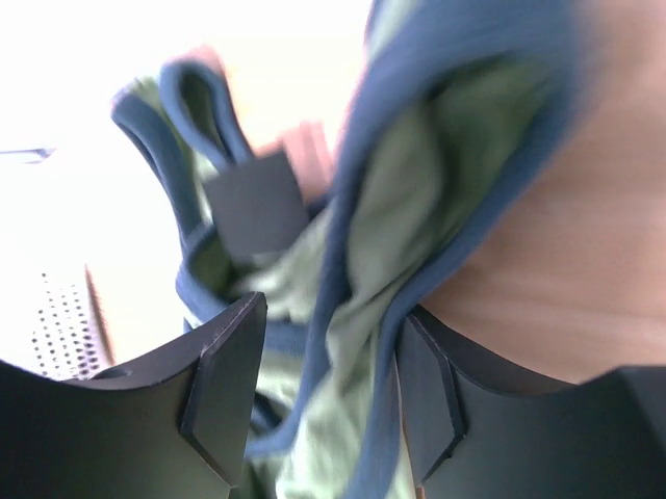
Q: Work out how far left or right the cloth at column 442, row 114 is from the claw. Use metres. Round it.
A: right by 0.03 metres
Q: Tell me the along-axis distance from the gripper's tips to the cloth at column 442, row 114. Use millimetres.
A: 18 millimetres
